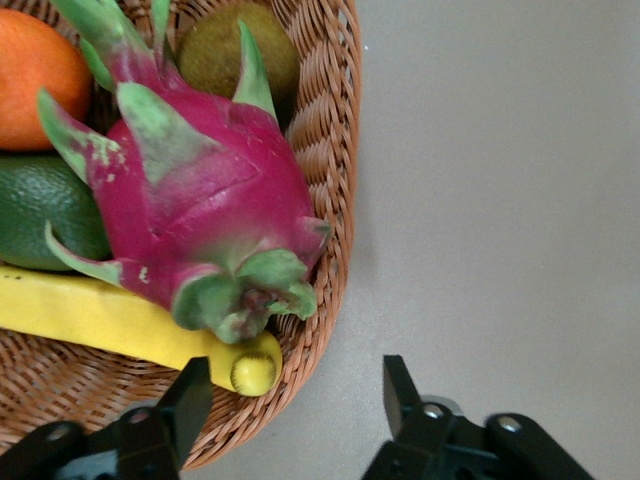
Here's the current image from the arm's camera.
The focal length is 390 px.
Q1. the banana located at (74, 309) less than 6.4cm from the end effector fingertips
Reply YES or NO.
A1. NO

Q2. Which vertical way does the arm shift, in its camera's picture, to aim straight at the dragon fruit located at (194, 179)?
A2. up

Q3. Estimate how far the dragon fruit located at (194, 179) sits to the left or right of the gripper tips. Give it in centimeters.
A3. 3.6cm left

